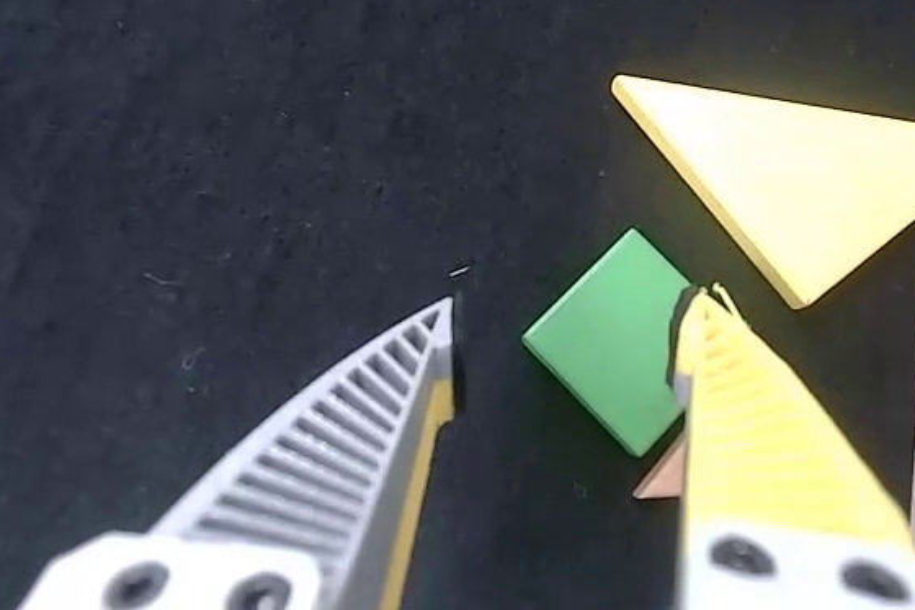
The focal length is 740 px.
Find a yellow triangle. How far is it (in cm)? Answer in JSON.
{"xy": [811, 185], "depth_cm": 17.1}
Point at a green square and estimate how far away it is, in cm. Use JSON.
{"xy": [602, 339], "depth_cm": 15.9}
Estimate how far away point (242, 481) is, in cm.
8.8
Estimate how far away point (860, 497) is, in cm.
8.6
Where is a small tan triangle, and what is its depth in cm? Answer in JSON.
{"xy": [662, 483], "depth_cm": 15.7}
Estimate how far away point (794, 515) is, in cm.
8.3
